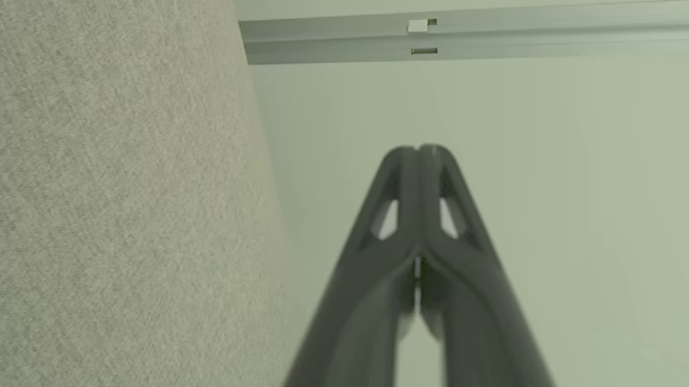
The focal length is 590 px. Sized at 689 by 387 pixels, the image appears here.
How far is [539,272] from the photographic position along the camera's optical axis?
92.2 cm

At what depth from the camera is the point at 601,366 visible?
1017mm

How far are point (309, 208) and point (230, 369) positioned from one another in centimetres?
54.9

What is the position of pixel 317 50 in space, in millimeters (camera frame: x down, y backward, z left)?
(-190, -776, 34)

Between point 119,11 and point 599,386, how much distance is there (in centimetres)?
106.1

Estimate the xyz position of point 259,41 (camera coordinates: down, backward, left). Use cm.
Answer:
(-20.3, -78.4, 11.2)

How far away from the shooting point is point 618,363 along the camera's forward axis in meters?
1.009

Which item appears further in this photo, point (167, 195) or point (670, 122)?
point (670, 122)

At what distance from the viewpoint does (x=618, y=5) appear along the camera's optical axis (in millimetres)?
663

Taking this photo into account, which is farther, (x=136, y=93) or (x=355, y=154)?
(x=355, y=154)

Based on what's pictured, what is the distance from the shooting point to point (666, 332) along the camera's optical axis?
957 millimetres

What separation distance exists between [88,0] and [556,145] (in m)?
0.690

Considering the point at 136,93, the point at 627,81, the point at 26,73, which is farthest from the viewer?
the point at 627,81

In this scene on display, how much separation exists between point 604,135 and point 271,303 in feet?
1.787

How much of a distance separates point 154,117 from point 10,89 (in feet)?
0.298

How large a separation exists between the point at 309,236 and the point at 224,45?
59.6cm

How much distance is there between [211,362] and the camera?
1.120 feet

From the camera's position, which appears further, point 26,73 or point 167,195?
point 167,195

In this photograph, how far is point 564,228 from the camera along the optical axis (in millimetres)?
862

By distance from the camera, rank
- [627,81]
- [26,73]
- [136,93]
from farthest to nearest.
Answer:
1. [627,81]
2. [136,93]
3. [26,73]

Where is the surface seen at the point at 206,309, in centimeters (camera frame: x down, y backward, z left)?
(6.3, -33.5, 7.4)

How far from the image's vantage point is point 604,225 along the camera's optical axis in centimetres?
84.9

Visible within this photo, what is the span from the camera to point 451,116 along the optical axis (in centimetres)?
78.8
